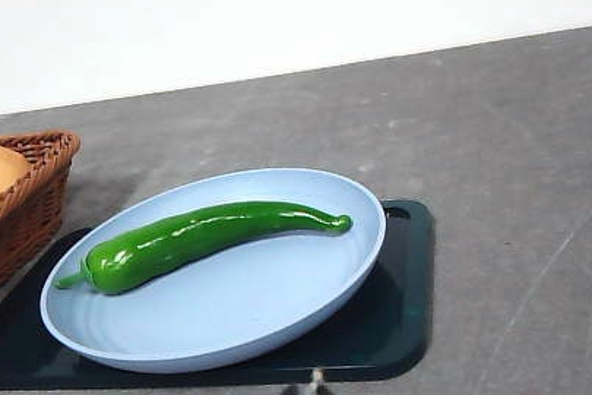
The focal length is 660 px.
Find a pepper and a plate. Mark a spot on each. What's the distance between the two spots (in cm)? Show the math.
Pepper: pixel (158, 247), depth: about 40.2 cm
Plate: pixel (237, 305), depth: about 37.4 cm
Offset across the image: about 6.1 cm
Depth offset = 40.2 - 37.4 = 2.8 cm
Total distance = sqrt(offset across the image^2 + depth offset^2) = sqrt(6.1^2 + 2.8^2) = 6.7 cm
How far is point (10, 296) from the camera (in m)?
0.43
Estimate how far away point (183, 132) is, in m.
0.65
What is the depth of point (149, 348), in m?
0.35
